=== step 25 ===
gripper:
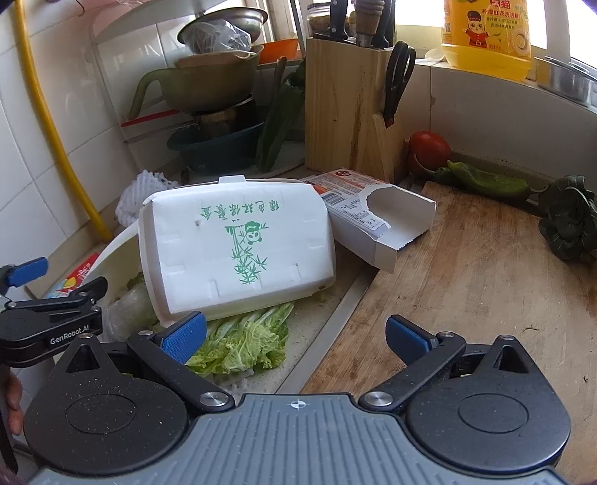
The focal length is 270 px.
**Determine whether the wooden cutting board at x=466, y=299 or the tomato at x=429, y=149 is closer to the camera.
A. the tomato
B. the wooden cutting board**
B

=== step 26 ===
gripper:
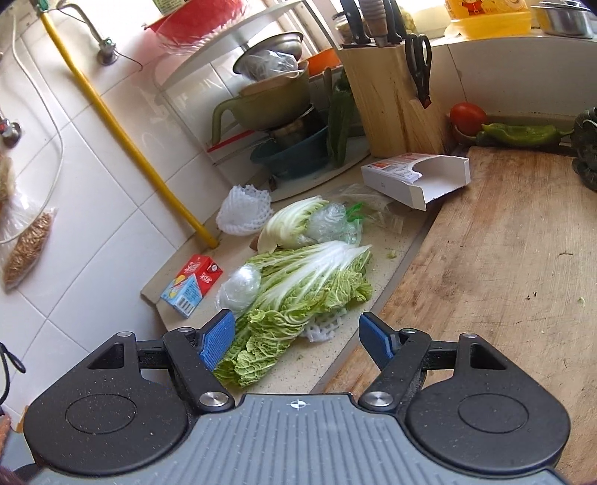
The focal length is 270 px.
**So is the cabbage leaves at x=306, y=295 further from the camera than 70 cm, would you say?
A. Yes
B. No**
B

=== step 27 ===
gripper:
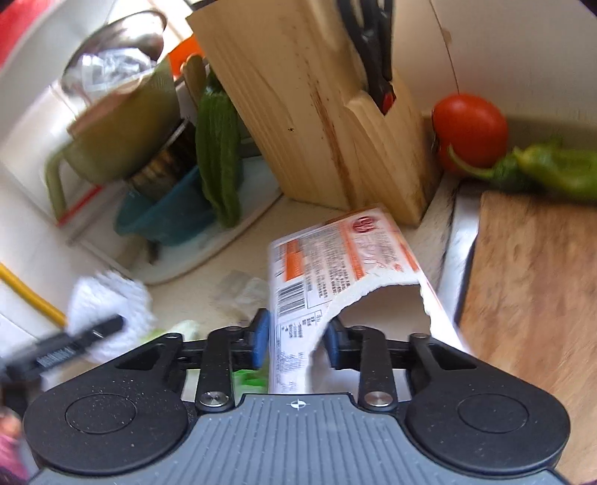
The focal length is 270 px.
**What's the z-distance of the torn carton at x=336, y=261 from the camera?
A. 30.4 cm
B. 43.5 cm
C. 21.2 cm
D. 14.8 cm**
D

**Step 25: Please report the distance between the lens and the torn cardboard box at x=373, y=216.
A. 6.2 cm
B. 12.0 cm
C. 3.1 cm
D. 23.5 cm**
D

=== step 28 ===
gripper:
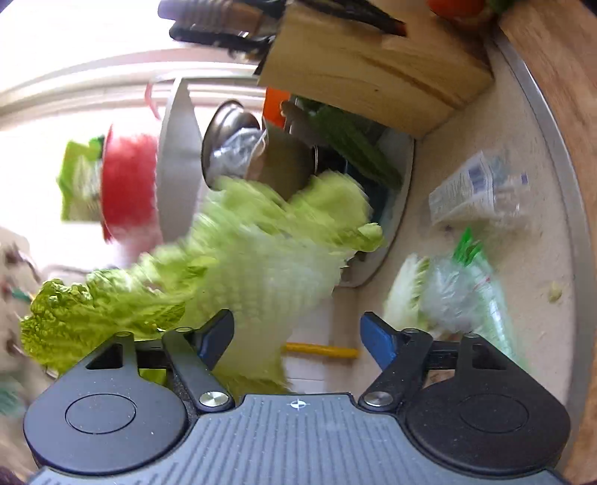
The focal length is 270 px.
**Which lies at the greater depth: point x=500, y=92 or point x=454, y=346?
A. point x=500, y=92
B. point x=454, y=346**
A

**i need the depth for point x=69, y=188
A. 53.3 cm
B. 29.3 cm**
B

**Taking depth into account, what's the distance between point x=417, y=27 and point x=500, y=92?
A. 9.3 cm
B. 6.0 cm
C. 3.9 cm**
A

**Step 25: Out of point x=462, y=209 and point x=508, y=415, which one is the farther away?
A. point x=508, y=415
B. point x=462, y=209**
B

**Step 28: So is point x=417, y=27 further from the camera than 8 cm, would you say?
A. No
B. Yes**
B

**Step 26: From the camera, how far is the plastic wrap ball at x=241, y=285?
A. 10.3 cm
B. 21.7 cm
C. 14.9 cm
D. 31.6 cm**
D

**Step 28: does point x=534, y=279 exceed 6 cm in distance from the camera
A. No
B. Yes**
B

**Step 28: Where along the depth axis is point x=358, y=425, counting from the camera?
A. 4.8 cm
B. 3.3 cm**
A

